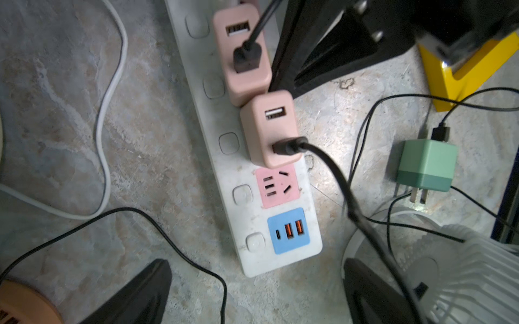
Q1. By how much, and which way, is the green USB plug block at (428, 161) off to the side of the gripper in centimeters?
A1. 16.9 right

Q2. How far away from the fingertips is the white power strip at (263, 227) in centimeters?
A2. 6.2

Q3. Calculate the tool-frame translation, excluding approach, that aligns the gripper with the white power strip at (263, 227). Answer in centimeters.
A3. 0.6 right, 2.9 down

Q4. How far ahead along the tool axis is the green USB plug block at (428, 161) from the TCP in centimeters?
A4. 9.8

